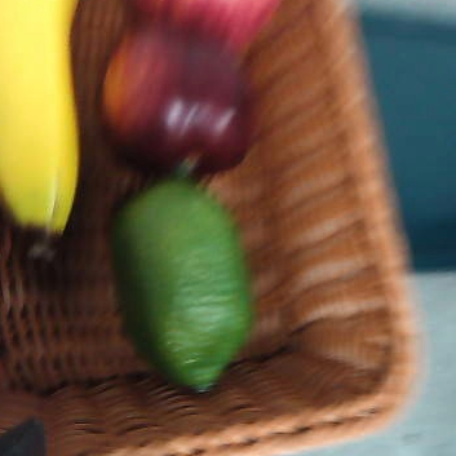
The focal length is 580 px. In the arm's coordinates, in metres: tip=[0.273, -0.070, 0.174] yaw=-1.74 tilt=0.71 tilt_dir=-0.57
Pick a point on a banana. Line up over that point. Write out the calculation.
Banana: pixel (20, 18)
Where the gripper would land: (183, 445)
Error right in the picture ≈ -0.070 m
Error up in the picture ≈ 0.164 m
Picture right, in the arm's axes = (cos(yaw), sin(yaw)) = (cos(-1.74), sin(-1.74)) = (-0.168, -0.986)
Picture up, in the arm's axes = (-sin(yaw), cos(yaw)) = (0.986, -0.168)
Move = error right · picture right + error up · picture up = -0.070 · (-0.168, -0.986) + 0.164 · (0.986, -0.168) = (0.173, 0.041) m
Target = tip + move = (0.273, -0.070) + (0.173, 0.041) = (0.446, -0.029) m
Distance to move = √(0.173² + 0.041²) = 0.178 m
Already lined up (within 0.02 m)? 0.178 ≥ 0.02, so no
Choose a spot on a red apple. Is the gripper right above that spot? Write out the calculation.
Red apple: pixel (229, 12)
Where the gripper would land: (183, 445)
Error right in the picture ≈ 0.013 m
Error up in the picture ≈ 0.179 m
Picture right, in the arm's axes = (cos(yaw), sin(yaw)) = (cos(-1.74), sin(-1.74)) = (-0.168, -0.986)
Picture up, in the arm's axes = (-sin(yaw), cos(yaw)) = (0.986, -0.168)
Move = error right · picture right + error up · picture up = 0.013 · (-0.168, -0.986) + 0.179 · (0.986, -0.168) = (0.174, -0.043) m
Target = tip + move = (0.273, -0.070) + (0.174, -0.043) = (0.447, -0.113) m
Distance to move = √(0.174² + (-0.043)²) = 0.179 m
Lined up (within 0.02 m)? 0.179 ≥ 0.02, so no
